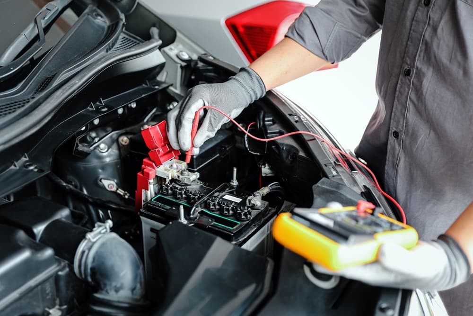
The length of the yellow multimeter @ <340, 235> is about 17 centimetres.
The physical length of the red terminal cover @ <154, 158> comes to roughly 16 centimetres.
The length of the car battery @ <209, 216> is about 20 centimetres.
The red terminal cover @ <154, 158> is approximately 5 centimetres in width.
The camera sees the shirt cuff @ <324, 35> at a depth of 122 centimetres.
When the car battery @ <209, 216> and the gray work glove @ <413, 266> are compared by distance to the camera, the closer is the gray work glove.
